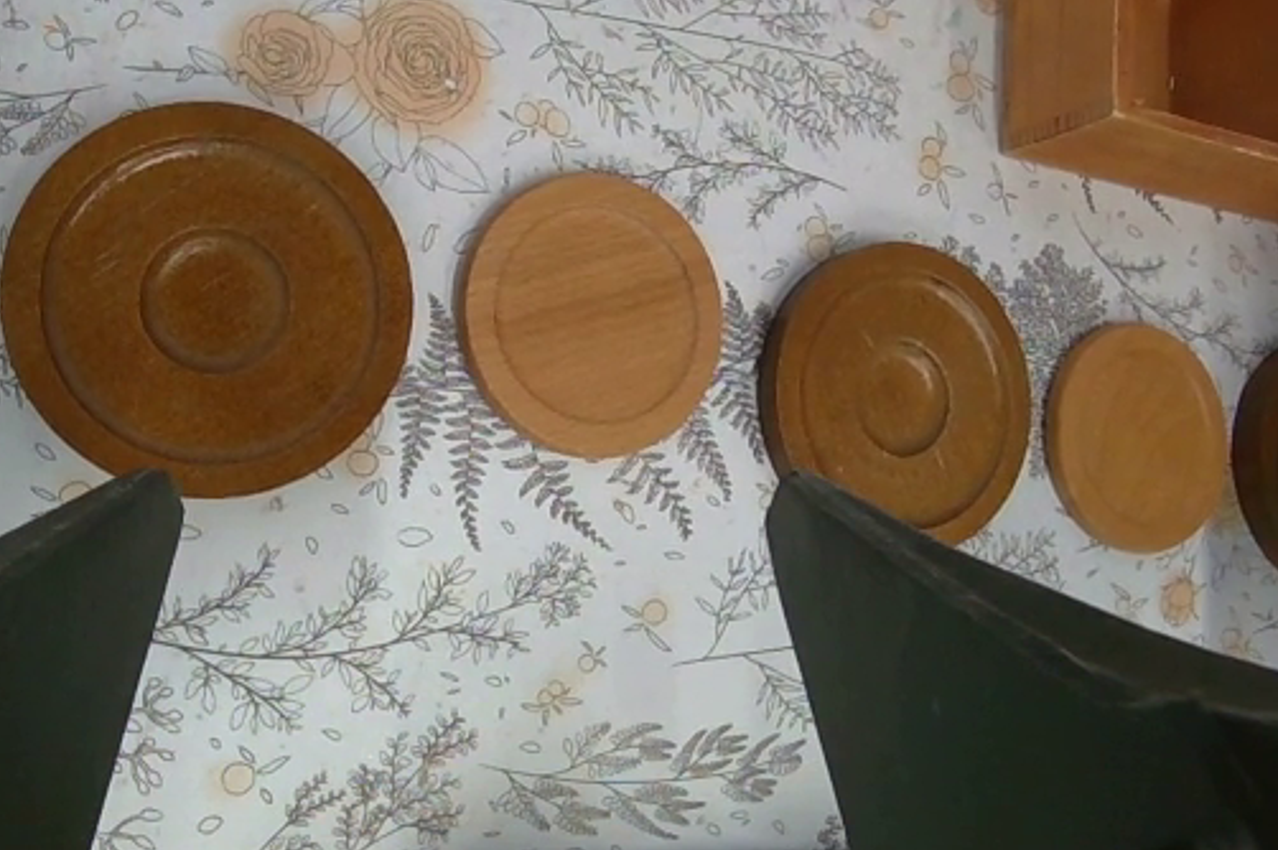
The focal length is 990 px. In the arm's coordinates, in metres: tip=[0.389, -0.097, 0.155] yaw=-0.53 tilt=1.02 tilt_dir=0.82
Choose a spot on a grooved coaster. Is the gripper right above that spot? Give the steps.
Grooved coaster: at (210, 268)
Going straight down, the gripper lands at: (311, 486)
Offset right in the image ≈ -0.030 m
Offset up in the image ≈ 0.060 m
Image right, in the arm's axes = (cos(yaw), sin(yaw)) = (cos(-0.53), sin(-0.53)) = (0.863, -0.506)
Image up, in the arm's axes = (-sin(yaw), cos(yaw)) = (0.506, 0.863)
Move = offset right × image right + offset up × image up = -0.030 × (0.863, -0.506) + 0.060 × (0.506, 0.863) = (0.004, 0.067) m
Goal = tip + move = (0.389, -0.097) + (0.004, 0.067) = (0.393, -0.030) m
Length of the move = √(0.004² + 0.067²) = 0.067 m
Lined up (within 0.02 m)? 0.067 ≥ 0.02, so no
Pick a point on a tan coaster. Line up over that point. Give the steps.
Tan coaster: at (594, 299)
Going straight down, the gripper lands at: (311, 486)
Offset right in the image ≈ 0.086 m
Offset up in the image ≈ 0.059 m
Image right, in the arm's axes = (cos(yaw), sin(yaw)) = (cos(-0.53), sin(-0.53)) = (0.863, -0.506)
Image up, in the arm's axes = (-sin(yaw), cos(yaw)) = (0.506, 0.863)
Move = offset right × image right + offset up × image up = 0.086 × (0.863, -0.506) + 0.059 × (0.506, 0.863) = (0.104, 0.007) m
Goal = tip + move = (0.389, -0.097) + (0.104, 0.007) = (0.493, -0.090) m
Length of the move = √(0.104² + 0.007²) = 0.104 m
Lined up before moving (within 0.02 m)? 0.104 ≥ 0.02, so no
